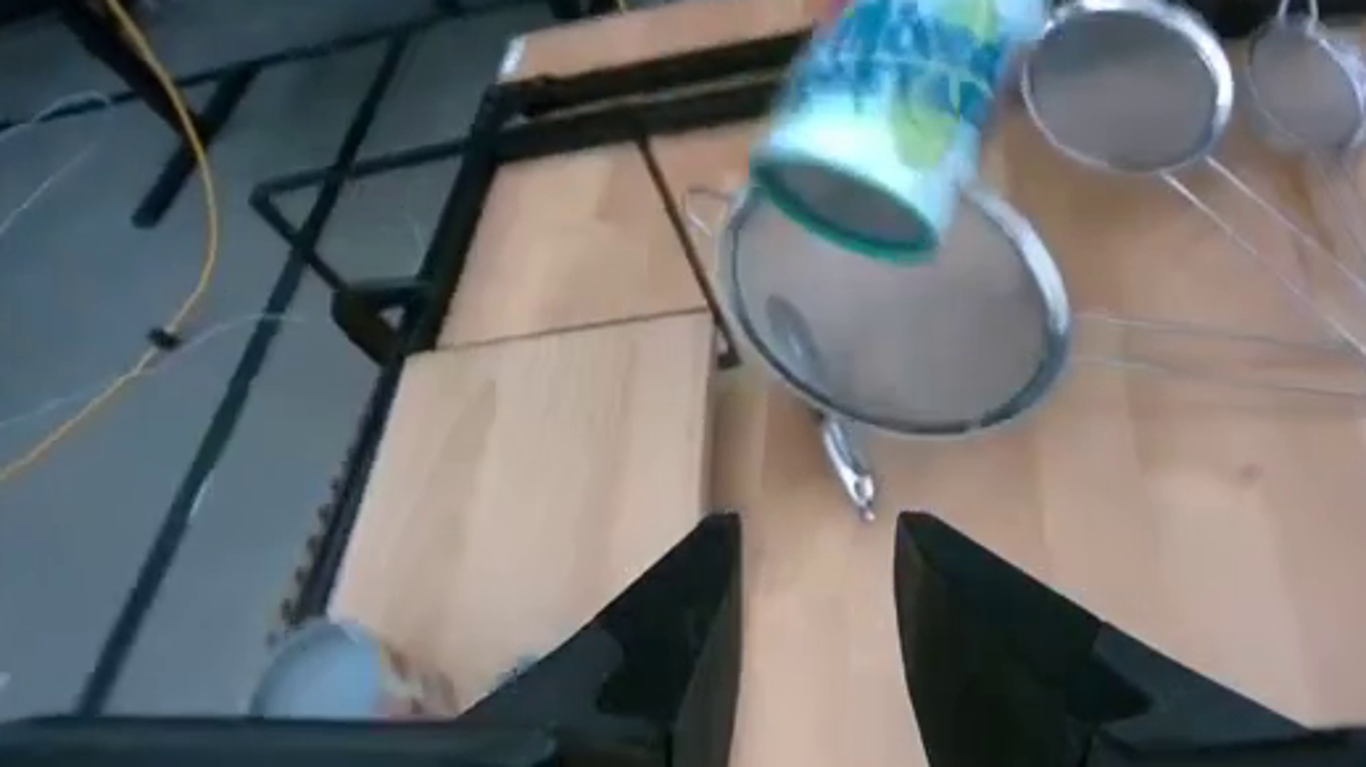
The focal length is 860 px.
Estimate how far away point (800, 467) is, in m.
0.45
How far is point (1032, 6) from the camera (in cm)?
24.6
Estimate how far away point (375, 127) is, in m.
2.35
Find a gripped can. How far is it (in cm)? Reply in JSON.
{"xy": [866, 159], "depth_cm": 23.0}
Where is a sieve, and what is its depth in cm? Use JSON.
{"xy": [1129, 96], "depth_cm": 49.5}
